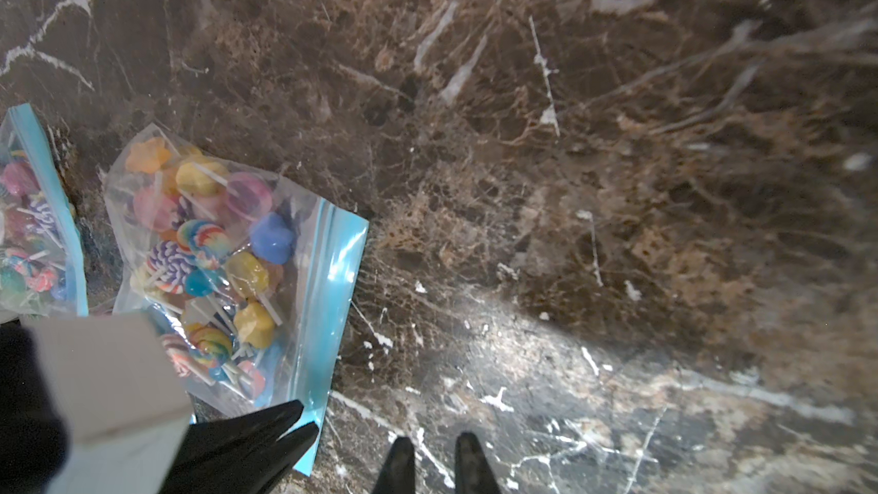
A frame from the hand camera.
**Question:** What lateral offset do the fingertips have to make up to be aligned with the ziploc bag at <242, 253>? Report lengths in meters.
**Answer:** 0.099 m to the left

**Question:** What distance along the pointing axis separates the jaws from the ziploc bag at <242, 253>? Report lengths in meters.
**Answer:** 0.095 m

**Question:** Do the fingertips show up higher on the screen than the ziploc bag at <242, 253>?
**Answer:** no

